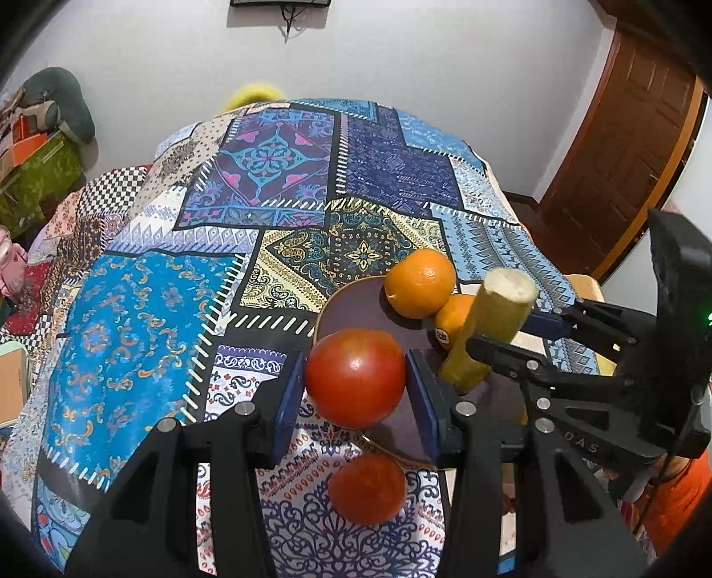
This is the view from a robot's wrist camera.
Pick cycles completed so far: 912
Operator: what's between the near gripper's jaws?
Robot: A round red tomato
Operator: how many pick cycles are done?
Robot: 912 pick cycles have been completed so far.
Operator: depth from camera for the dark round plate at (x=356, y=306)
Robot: 23.8 cm.
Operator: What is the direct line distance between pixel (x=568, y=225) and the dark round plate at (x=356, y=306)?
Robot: 211.7 cm.
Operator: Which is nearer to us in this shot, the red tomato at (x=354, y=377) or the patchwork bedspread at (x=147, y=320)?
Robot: The red tomato.
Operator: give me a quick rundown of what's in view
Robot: A bed with a colourful patchwork cover fills most of the view, with a dark round plate and some produce on it. Two black grippers are working over it, one in front and one reaching in from the right. Behind are a plain pale wall and a brown door on the right.
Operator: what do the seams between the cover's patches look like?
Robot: Pale, stitch-like dashes
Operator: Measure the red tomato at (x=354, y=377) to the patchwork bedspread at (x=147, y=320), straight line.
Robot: 21.0 cm.
